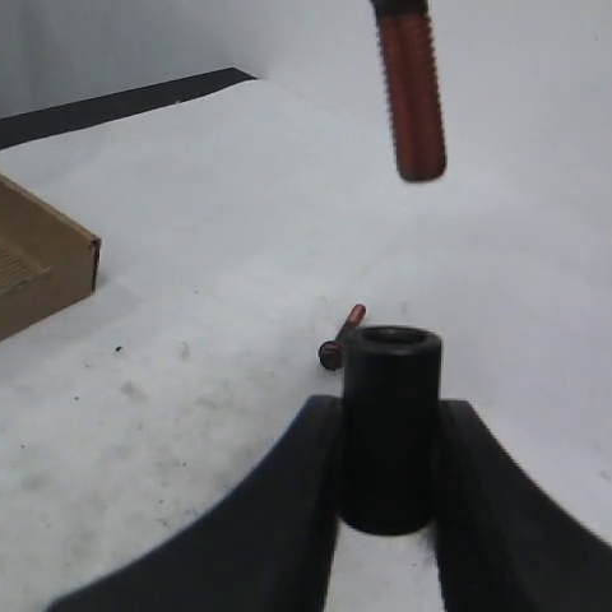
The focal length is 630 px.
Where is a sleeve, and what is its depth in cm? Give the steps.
Position in the image: (390, 383)
Edges: (386, 536), (393, 325)
Span in pixels = √((393 − 386)² + (536 − 325)²) = 211 px
True span ≈ 3.8 cm
Distance from the camera = focal length × true span / span in pixels = 630 × 3.8 / 211 = 11.3 cm
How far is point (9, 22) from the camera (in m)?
0.98
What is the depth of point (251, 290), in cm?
45.1
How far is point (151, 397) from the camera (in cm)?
34.9
